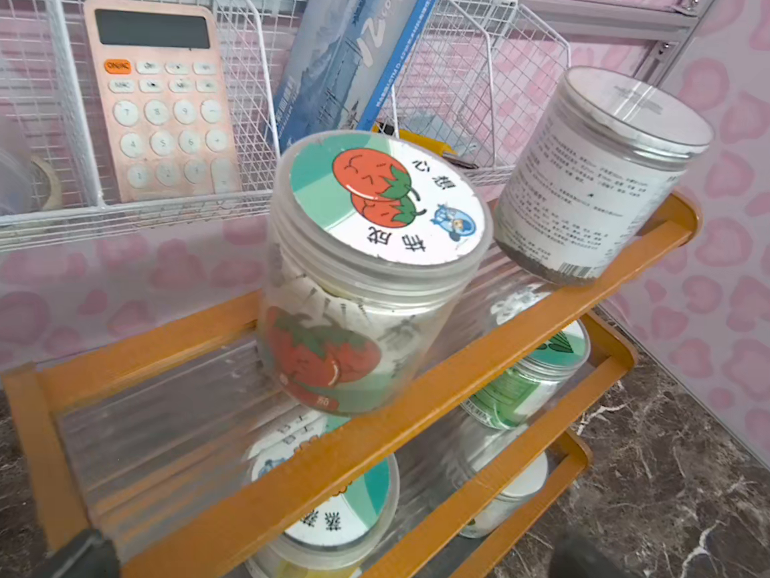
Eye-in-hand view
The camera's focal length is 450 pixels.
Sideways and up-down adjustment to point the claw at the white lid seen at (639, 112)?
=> 6.6 inches to the right / 2.4 inches up
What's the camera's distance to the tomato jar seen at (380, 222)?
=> 6.1 inches
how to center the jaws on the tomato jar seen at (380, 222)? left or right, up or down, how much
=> 0.7 inches to the right / 1.6 inches up
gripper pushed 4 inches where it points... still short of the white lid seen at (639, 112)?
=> Yes
